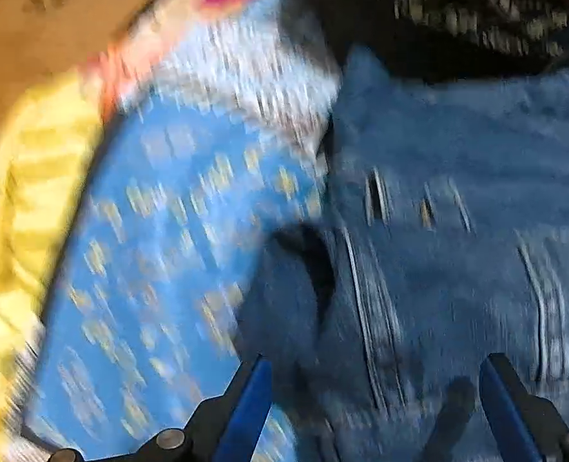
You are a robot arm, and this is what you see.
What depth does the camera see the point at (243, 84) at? ~22.7 cm
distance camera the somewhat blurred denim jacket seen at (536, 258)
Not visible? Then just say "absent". ~12.5 cm
